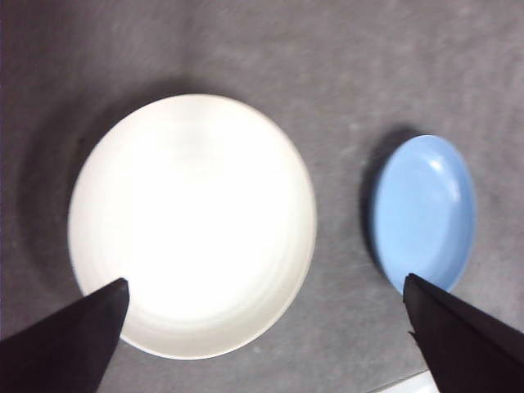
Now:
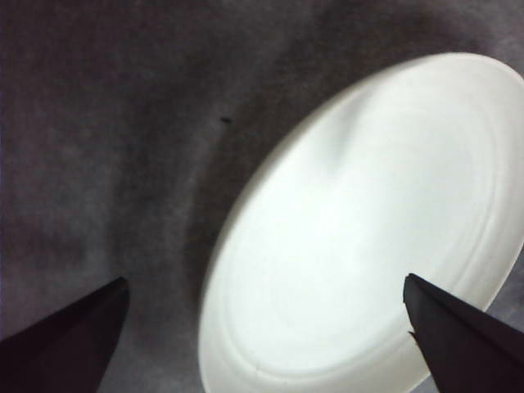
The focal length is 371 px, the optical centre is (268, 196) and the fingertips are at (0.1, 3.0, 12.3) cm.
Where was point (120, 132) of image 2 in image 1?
[21, 147]
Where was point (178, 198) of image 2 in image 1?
[56, 183]
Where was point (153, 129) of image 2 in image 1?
[39, 146]
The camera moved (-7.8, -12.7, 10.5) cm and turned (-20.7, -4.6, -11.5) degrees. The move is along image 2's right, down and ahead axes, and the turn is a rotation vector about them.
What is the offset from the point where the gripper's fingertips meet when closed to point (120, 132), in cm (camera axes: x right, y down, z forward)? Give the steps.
Same point in image 1: (21, 147)
Lens distortion: small
With the camera's turn undone = (21, 147) rotated by (20.7, 4.6, 11.5) degrees = (60, -49)
Shift in y = -49 - 132 = -181 px
Pixels from centre = -49 - 196 = -245 px
Depth = (focal length * move down - pixels from centre * move ahead) / shift = (371 * (-12.7) - (-245) * 10.5) / (-181) = (-4711.7 - (-2572.5)) / (-181) = -2139.2 / (-181) = 11.8 cm
Right of the camera = (x - centre x) * depth / focal length = (120 - 268) * 11.8 / 371 = -4.7 cm
Down from the camera = (y - centre y) * depth / focal length = (132 - 196) * 11.8 / 371 = -2.0 cm
Offset = (right, down, depth) - fingertips = (-4.7, -2.0, 11.8) - (0.1, 3.0, 12.3) = (-4.8, -5.0, -0.5) cm
Would closing now pinch that exact spot? no
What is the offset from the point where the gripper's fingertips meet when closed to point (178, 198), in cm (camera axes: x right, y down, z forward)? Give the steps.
Same point in image 1: (56, 183)
Lens distortion: small
With the camera's turn undone = (56, 183) rotated by (20.7, 4.6, 11.5) degrees = (96, 2)
Shift in y = 2 - 198 = -196 px
Pixels from centre = 2 - 196 = -194 px
Depth = (focal length * move down - pixels from centre * move ahead) / shift = (371 * (-12.7) - (-194) * 10.5) / (-196) = (-4711.7 - (-2037)) / (-196) = -2674.7 / (-196) = 13.6 cm
Right of the camera = (x - centre x) * depth / focal length = (178 - 268) * 13.6 / 371 = -3.3 cm
Down from the camera = (y - centre y) * depth / focal length = (198 - 196) * 13.6 / 371 = 0.1 cm
Offset = (right, down, depth) - fingertips = (-3.3, 0.1, 13.6) - (0.1, 3.0, 12.3) = (-3.4, -2.9, 1.3) cm
Would closing now pinch that exact spot? no
